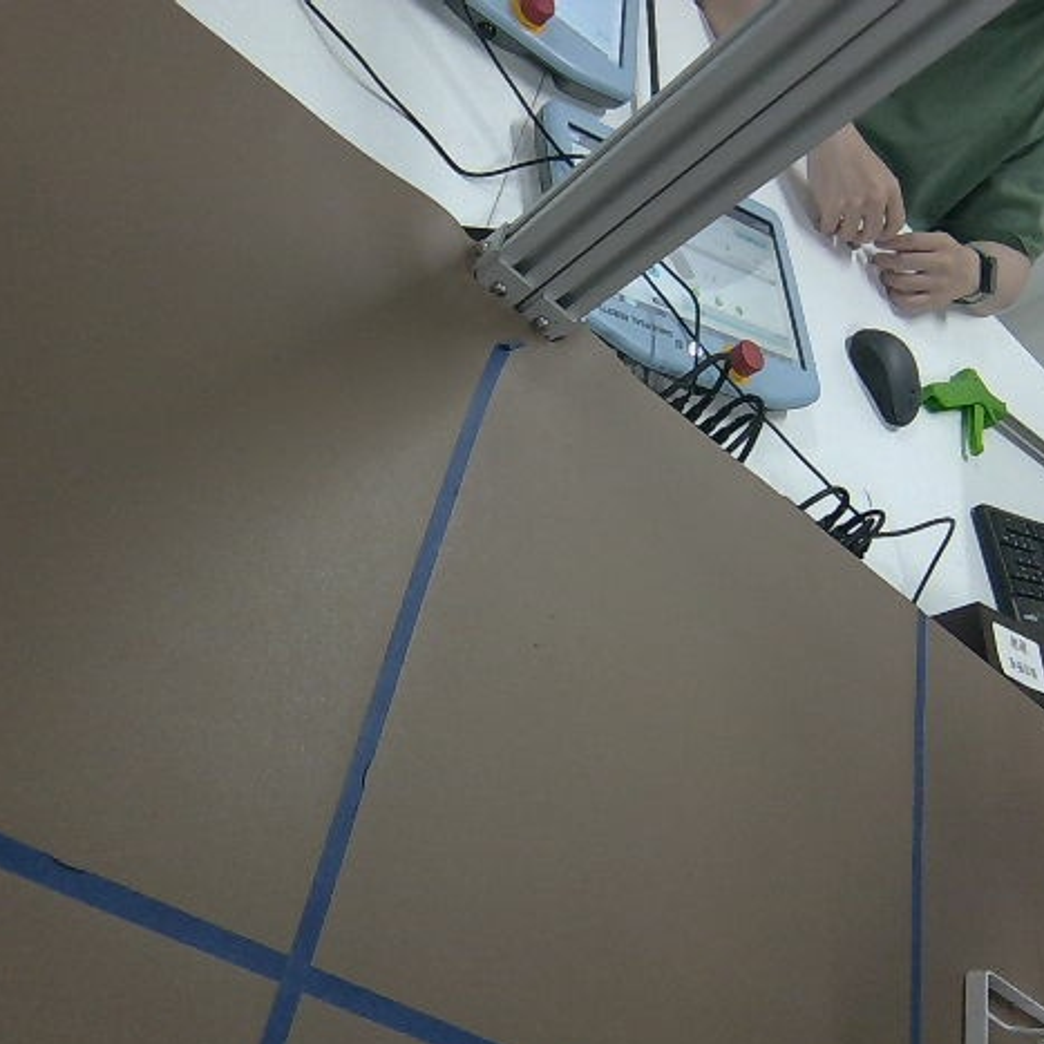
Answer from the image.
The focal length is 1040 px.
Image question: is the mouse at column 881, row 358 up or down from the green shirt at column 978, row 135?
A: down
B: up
A
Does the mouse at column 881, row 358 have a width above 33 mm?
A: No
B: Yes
B
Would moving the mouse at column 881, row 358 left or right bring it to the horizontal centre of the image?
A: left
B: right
A
